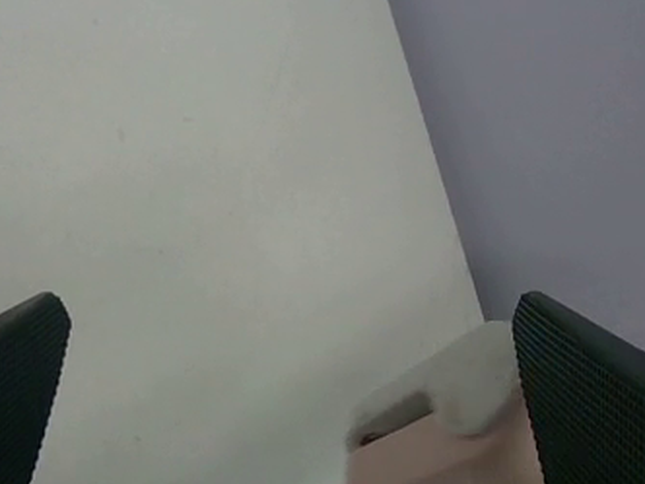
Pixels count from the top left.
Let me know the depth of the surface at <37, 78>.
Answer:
The depth is 37.2 cm.
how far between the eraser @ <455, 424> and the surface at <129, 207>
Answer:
About 27.8 cm, straight-line.
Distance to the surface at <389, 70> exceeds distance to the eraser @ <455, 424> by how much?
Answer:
59.1 cm more distance.
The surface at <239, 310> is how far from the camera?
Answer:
46.4 cm, roughly.
